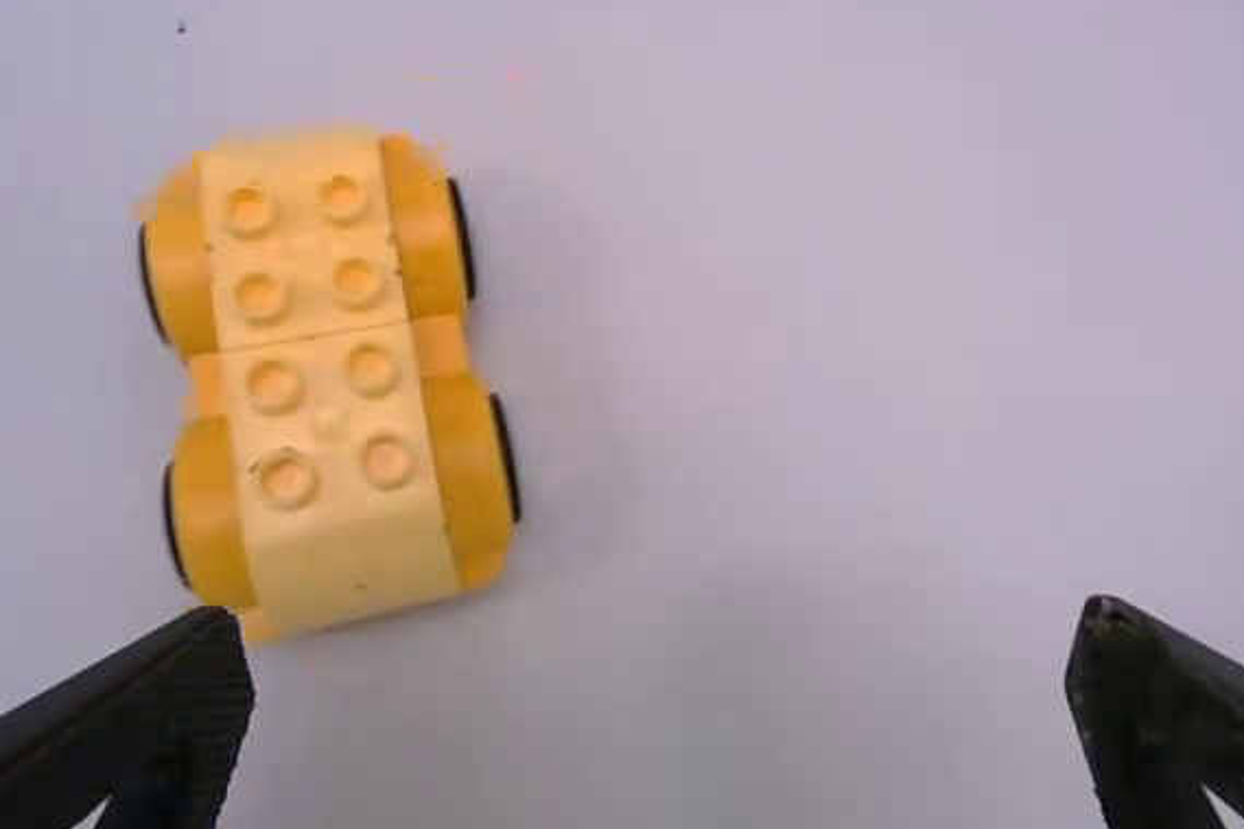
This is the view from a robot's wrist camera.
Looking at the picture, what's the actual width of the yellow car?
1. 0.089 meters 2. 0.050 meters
2. 0.050 meters
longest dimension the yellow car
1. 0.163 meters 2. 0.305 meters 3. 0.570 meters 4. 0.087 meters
4. 0.087 meters
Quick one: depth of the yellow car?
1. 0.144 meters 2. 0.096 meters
1. 0.144 meters
